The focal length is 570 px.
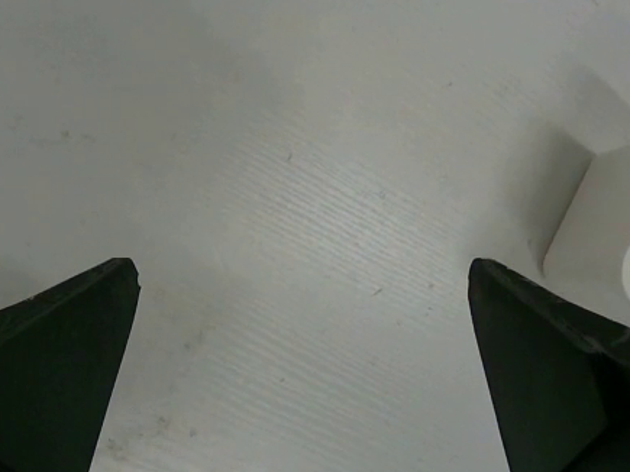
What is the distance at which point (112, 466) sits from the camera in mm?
224

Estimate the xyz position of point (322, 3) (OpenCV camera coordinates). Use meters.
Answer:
(0.003, -0.107, 0.255)

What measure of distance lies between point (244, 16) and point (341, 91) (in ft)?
0.177

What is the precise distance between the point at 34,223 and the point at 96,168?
0.030 metres

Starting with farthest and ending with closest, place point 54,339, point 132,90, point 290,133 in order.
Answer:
point 290,133
point 132,90
point 54,339

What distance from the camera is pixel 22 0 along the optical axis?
21.3cm

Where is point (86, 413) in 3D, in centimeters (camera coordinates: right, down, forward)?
(-4.8, 3.7, 12.1)

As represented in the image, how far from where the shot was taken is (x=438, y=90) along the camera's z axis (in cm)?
27.5

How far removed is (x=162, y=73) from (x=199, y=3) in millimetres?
35

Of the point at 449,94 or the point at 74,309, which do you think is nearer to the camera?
the point at 74,309

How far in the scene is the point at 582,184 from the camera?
0.300 meters

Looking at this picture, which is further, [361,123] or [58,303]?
[361,123]

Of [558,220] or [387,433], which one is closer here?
[387,433]

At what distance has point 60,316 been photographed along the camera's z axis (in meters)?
0.107

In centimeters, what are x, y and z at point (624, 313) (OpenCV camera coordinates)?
(14.3, 3.6, 25.6)

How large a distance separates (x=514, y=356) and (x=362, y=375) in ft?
0.499

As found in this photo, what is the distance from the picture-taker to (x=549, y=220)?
29.8 centimetres

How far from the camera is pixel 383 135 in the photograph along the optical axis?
265mm

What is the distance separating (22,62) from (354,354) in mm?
181

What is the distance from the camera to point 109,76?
0.224 meters

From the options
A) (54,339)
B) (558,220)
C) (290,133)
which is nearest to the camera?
(54,339)

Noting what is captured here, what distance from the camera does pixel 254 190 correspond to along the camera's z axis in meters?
0.244

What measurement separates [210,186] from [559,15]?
0.216 m
